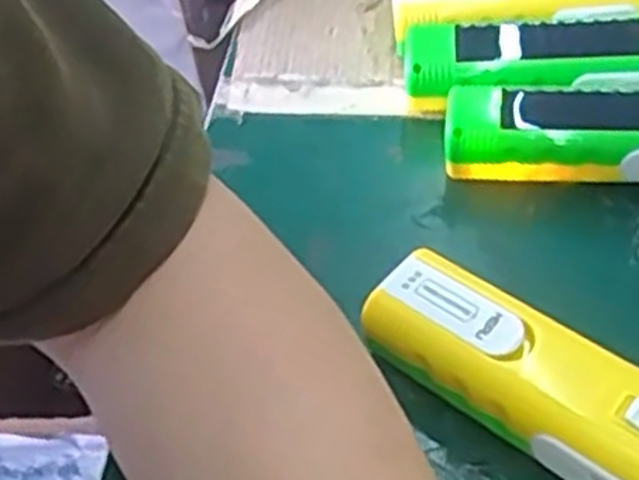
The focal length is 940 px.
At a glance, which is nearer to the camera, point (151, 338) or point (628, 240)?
point (151, 338)

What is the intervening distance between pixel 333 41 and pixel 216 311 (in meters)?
0.244

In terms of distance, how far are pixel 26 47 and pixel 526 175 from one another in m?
0.224

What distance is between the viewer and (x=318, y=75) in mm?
474

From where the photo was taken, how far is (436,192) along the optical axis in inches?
16.64

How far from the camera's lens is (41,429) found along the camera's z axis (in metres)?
0.879

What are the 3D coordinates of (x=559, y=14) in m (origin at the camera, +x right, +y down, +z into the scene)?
(0.116, -0.109, 0.436)

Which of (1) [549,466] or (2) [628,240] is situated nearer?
(1) [549,466]

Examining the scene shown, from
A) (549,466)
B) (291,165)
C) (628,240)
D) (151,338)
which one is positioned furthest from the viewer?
(291,165)

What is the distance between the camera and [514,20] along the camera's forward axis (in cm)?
43.9

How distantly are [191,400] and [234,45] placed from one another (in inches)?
10.77

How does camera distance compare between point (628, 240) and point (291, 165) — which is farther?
point (291, 165)

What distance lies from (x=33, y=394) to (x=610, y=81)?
2.053 ft

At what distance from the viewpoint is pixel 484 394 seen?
324mm

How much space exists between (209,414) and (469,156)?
0.186 meters

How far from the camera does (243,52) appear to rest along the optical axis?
0.493 m

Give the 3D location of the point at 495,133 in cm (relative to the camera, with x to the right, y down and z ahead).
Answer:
(7.7, -4.6, 40.3)

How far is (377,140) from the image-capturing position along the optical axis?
17.59 inches

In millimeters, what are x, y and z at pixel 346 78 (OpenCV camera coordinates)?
(14, -82, 471)

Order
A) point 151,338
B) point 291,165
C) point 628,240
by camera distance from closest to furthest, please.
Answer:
point 151,338
point 628,240
point 291,165

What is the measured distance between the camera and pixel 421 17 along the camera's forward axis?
450 mm

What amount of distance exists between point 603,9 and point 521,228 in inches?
4.72

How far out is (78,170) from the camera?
28.1 centimetres
